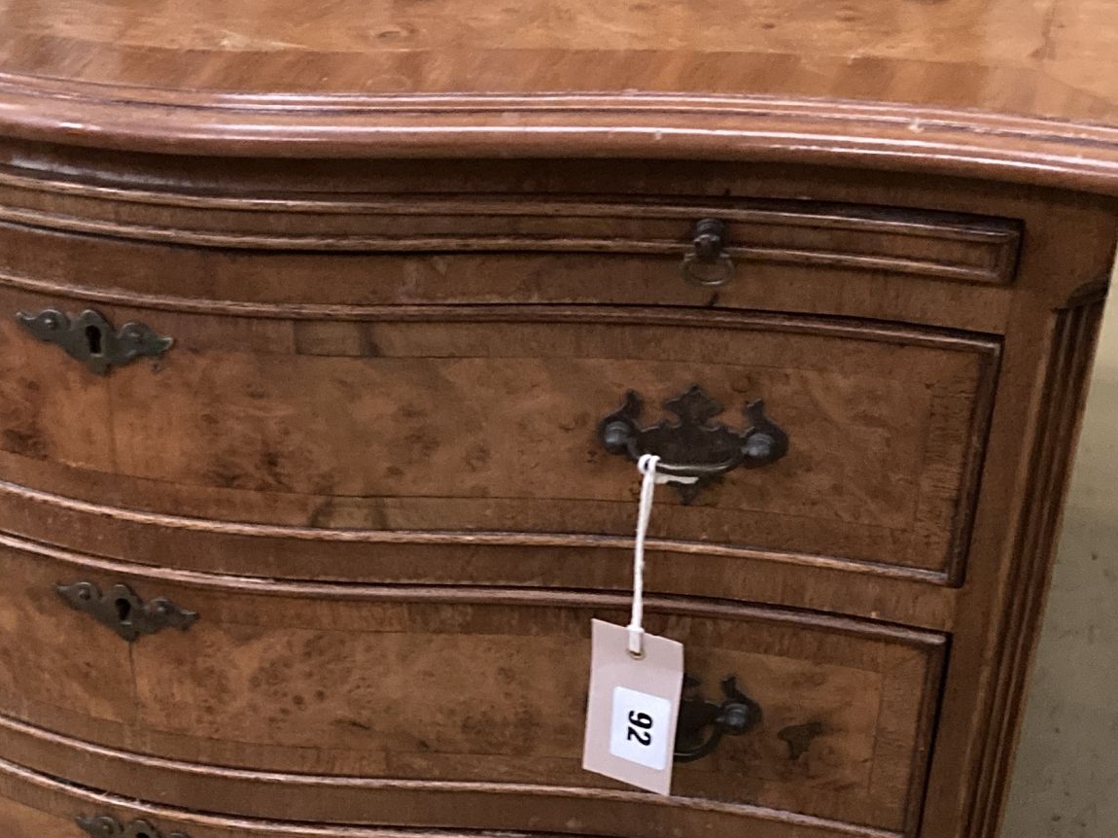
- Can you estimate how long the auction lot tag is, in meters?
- Probably 0.07 m.
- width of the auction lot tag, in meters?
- It measures about 0.04 m.
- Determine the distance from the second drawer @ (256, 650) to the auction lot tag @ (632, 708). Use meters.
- It's about 0.16 m.
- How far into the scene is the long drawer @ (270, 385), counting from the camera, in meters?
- Looks like 1.29 m.
